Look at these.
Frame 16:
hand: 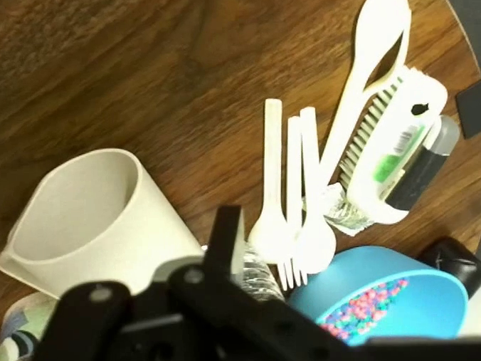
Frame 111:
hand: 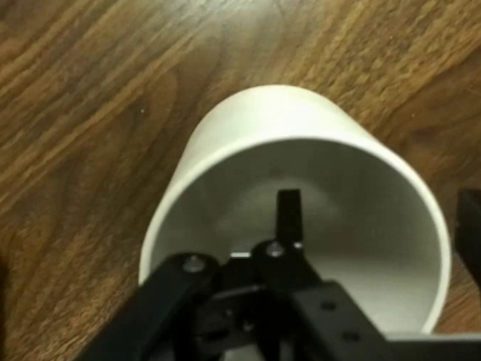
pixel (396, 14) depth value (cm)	21.3
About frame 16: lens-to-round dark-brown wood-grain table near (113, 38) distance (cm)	28.7
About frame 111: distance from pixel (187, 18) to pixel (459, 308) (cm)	19.0
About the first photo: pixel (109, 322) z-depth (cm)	10.3
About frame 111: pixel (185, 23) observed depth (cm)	21.6
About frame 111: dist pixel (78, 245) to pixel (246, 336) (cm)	14.7
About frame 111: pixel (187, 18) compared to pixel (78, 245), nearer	pixel (187, 18)
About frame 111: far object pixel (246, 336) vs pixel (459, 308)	pixel (459, 308)
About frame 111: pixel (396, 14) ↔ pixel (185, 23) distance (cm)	8.9
